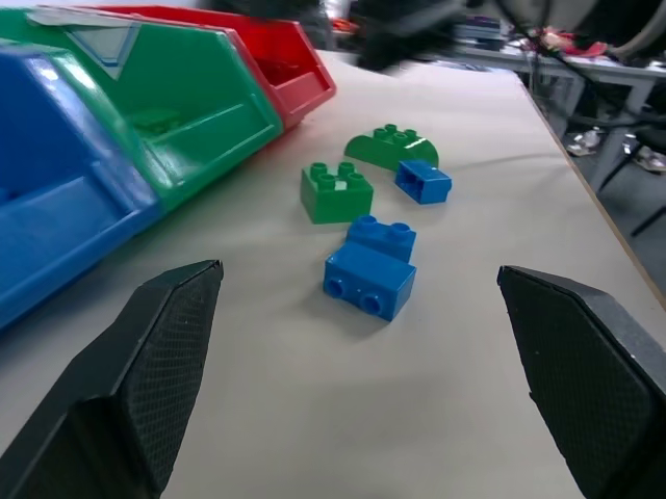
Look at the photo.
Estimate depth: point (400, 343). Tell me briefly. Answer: Along the camera's viewing axis, point (400, 343) is 15.5 centimeters out.
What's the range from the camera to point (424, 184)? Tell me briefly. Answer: From the lens, point (424, 184) is about 25.0 centimeters away.
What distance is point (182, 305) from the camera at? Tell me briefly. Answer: Point (182, 305) has a depth from the camera of 7.7 centimeters.
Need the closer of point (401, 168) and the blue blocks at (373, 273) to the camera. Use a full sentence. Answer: Measured from the camera, the closer of point (401, 168) and the blue blocks at (373, 273) is the blue blocks at (373, 273).
